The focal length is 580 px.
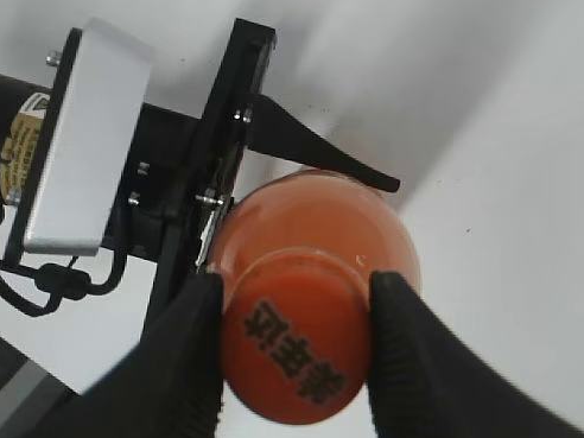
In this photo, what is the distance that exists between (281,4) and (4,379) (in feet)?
4.089

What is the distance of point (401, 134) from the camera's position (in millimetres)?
325

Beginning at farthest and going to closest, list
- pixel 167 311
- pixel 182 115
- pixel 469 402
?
pixel 182 115
pixel 167 311
pixel 469 402

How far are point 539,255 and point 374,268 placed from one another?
219 mm

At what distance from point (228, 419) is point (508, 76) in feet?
0.844

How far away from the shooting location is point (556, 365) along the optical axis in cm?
32.7

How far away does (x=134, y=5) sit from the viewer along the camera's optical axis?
340 mm

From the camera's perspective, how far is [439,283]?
1.090ft

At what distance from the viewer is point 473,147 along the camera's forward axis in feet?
1.050

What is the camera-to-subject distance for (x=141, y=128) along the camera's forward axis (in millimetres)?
232

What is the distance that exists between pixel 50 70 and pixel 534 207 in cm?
29.3

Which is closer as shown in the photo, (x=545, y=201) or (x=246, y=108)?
(x=246, y=108)

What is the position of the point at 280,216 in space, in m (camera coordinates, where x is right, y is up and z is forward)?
(-0.003, 0.001, 0.144)

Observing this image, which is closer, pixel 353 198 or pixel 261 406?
pixel 261 406

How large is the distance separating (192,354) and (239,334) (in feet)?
0.047

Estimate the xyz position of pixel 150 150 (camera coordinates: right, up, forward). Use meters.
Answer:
(-0.055, 0.027, 0.228)

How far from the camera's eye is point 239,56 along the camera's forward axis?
0.252m

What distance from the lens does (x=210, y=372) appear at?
0.349ft

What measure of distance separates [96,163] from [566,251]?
0.256 meters

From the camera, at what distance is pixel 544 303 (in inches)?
12.77

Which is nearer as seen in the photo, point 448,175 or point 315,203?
point 315,203

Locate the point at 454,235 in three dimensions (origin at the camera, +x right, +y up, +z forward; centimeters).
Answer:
(9.1, -0.9, 32.8)

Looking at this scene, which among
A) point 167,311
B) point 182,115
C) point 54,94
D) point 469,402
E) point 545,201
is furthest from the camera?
point 545,201
